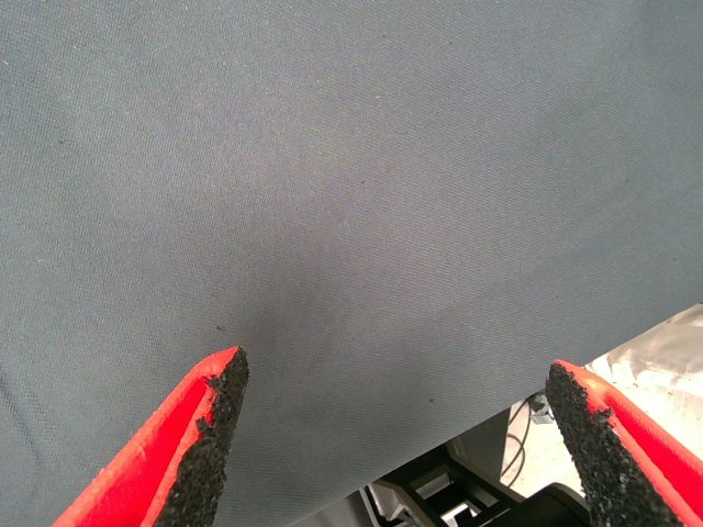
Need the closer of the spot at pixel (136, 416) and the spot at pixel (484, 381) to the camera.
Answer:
the spot at pixel (136, 416)
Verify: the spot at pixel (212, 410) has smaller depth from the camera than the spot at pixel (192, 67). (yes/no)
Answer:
yes
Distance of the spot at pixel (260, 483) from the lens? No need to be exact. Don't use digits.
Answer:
one hundred sixty-seven millimetres
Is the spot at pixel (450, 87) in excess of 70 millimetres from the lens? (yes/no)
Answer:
yes
